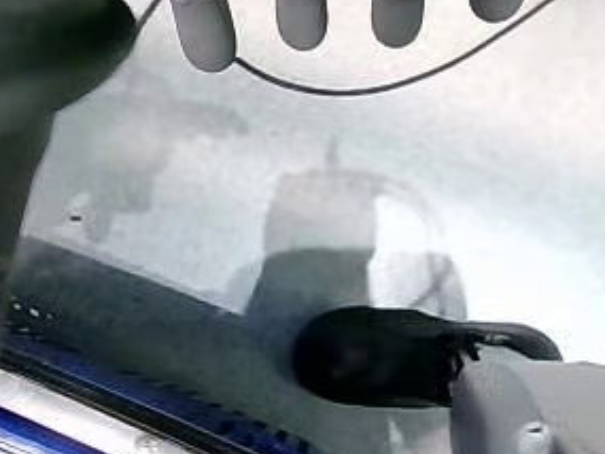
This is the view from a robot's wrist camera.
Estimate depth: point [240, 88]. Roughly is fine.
0.50 m
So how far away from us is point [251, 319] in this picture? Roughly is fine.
0.49 m
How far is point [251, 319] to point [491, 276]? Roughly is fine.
0.18 m
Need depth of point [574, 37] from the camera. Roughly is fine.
0.49 m
